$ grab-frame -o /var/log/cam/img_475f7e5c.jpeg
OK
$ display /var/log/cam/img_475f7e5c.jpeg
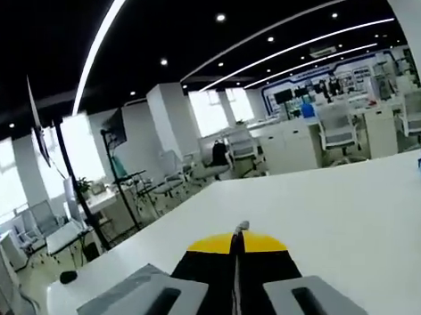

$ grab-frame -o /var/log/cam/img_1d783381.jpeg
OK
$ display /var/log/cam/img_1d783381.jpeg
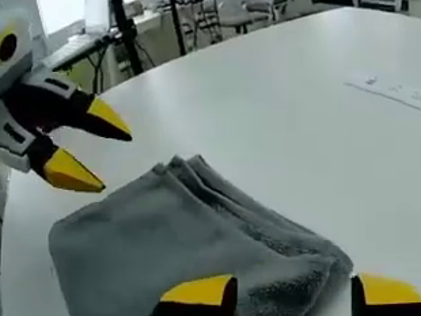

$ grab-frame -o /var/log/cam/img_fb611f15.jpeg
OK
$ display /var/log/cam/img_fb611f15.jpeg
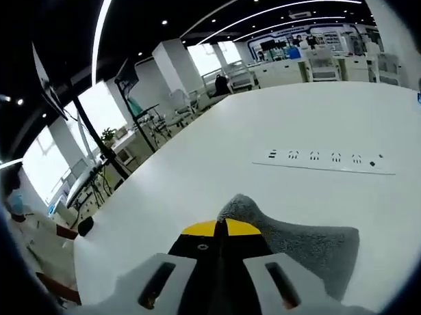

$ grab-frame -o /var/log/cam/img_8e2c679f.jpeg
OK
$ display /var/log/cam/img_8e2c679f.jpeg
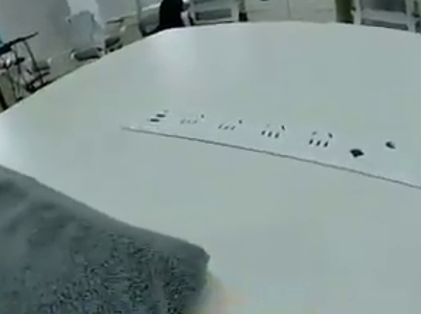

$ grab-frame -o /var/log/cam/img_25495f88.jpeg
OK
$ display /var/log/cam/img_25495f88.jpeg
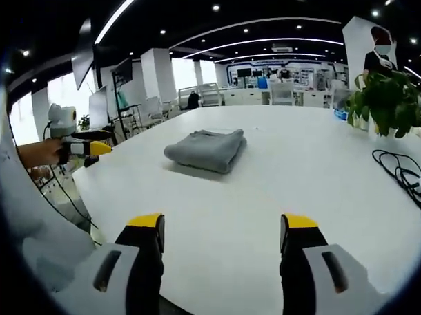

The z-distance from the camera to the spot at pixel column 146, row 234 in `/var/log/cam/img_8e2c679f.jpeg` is 0.15 m.
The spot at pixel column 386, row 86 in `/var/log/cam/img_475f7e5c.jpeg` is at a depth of 1.80 m.
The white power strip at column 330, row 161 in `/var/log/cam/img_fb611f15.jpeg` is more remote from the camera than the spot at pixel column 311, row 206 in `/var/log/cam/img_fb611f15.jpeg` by 0.03 m.
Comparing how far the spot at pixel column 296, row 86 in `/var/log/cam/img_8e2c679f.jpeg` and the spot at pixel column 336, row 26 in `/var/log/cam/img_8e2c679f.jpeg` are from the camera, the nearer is the spot at pixel column 296, row 86 in `/var/log/cam/img_8e2c679f.jpeg`.
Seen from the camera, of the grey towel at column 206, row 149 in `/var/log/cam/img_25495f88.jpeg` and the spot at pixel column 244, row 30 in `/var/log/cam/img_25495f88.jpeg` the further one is the spot at pixel column 244, row 30 in `/var/log/cam/img_25495f88.jpeg`.
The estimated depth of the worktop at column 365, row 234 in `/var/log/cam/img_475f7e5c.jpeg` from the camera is 0.31 m.
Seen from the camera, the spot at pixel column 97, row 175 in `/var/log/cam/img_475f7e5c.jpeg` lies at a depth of 4.03 m.
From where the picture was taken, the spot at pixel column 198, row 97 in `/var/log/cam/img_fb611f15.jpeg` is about 3.03 m away.
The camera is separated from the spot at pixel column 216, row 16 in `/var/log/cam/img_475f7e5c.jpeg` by 2.57 m.
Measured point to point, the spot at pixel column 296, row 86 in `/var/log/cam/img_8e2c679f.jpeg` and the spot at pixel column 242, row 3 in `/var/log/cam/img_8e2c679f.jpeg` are 2.47 m apart.
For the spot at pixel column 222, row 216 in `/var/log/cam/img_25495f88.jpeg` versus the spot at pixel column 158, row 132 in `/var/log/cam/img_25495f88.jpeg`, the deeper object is the spot at pixel column 158, row 132 in `/var/log/cam/img_25495f88.jpeg`.
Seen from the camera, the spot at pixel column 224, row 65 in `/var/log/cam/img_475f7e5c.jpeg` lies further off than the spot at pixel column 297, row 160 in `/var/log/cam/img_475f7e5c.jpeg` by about 2.37 m.
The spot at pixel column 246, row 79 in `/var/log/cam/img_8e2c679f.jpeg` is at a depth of 0.38 m.
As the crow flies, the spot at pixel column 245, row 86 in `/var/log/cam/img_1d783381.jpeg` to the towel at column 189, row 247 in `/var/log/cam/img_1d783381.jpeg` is 0.34 m.
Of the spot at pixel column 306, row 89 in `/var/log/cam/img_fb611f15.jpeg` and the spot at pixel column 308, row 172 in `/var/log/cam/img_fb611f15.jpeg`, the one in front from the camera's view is the spot at pixel column 308, row 172 in `/var/log/cam/img_fb611f15.jpeg`.
